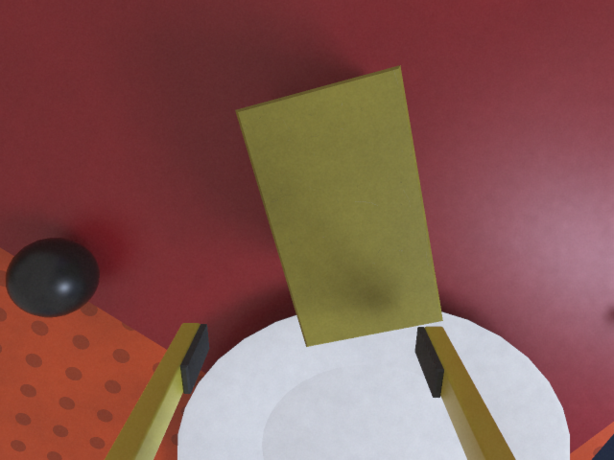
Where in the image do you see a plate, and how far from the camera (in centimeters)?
(363, 400), 23.3 centimeters

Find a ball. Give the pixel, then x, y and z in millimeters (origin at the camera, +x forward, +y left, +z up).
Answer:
[52,277], at (179, 117, -22)

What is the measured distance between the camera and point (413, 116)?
0.602ft

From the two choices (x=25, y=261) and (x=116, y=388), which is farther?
(x=116, y=388)

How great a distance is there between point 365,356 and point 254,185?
0.113 m

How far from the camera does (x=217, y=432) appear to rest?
0.769 ft

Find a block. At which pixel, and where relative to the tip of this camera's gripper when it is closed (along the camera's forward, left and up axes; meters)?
(345,206), offset (0.001, -0.011, 0.040)

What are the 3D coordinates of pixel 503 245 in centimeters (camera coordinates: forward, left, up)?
(20.2, -10.2, -0.8)

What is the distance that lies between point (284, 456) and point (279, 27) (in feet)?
0.812

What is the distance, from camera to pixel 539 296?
211 mm

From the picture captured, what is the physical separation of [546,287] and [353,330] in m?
0.134

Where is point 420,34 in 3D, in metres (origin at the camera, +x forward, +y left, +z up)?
(0.172, -0.050, 0.086)

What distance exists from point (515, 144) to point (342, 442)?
19.9 centimetres

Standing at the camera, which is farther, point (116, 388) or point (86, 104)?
point (116, 388)

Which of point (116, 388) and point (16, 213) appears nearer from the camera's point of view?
point (16, 213)

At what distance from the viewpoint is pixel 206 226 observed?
206 millimetres

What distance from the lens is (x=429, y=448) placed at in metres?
0.243

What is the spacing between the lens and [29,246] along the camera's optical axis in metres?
0.186

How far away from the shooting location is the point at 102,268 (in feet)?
0.710

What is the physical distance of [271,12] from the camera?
17.2cm
